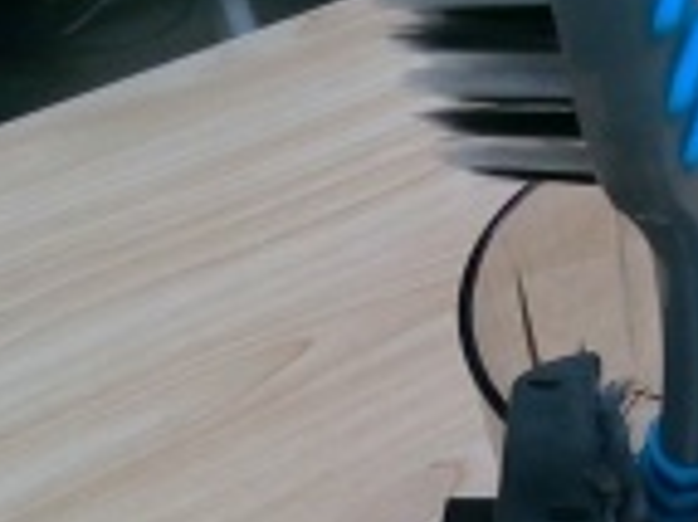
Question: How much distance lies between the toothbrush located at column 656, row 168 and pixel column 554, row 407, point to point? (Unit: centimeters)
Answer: Somewhere around 3.2 centimeters.

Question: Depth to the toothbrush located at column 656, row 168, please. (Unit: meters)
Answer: That's 0.073 meters.

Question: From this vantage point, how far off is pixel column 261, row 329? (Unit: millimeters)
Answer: Estimated at 309 millimeters.

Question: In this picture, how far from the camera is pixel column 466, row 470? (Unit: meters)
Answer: Pixel column 466, row 470 sits about 0.253 meters away.

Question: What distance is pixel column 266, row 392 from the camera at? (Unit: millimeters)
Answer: Maybe 290 millimeters.

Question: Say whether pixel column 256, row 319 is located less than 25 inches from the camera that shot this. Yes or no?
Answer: Yes

